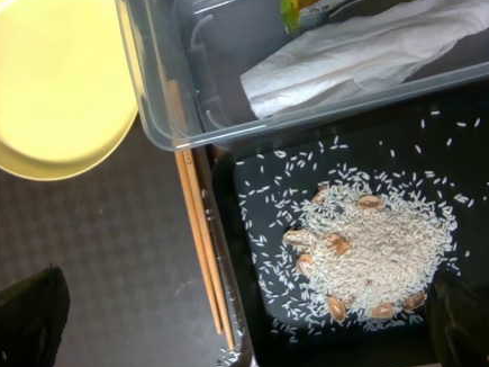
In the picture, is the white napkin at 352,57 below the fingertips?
No
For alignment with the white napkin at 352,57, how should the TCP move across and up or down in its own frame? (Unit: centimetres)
Right: 7.9 centimetres, up: 3.3 centimetres
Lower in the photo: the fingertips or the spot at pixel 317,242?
The fingertips
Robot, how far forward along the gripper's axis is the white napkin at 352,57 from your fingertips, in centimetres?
About 20.5 centimetres
